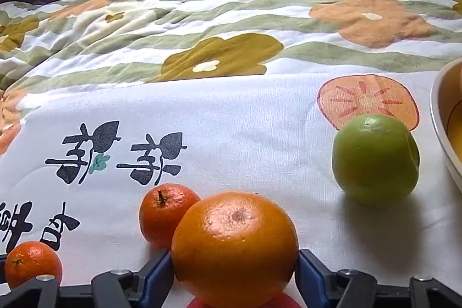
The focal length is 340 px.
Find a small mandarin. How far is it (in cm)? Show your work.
Location: (164, 219)
Opposite edges: (146, 239), (180, 184)
Span in pixels = √((180 − 146)² + (239 − 184)²) = 65 px
True span ≈ 3.8 cm
Depth = focal length × true span / span in pixels = 340 × 3.8 / 65 = 19.9 cm
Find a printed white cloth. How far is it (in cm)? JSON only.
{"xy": [250, 131], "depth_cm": 25.3}
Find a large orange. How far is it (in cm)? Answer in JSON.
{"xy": [233, 249], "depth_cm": 12.1}
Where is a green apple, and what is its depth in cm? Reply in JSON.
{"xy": [375, 158], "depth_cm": 16.8}
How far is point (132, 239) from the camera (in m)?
0.209
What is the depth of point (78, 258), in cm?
20.5
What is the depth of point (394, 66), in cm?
57.4
